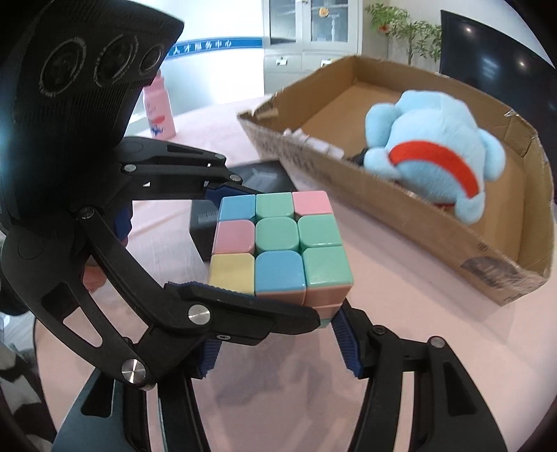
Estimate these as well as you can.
| cube position in the image | x=279, y=243 |
| pink bottle pixel | x=158, y=108 |
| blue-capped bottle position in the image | Not in view |
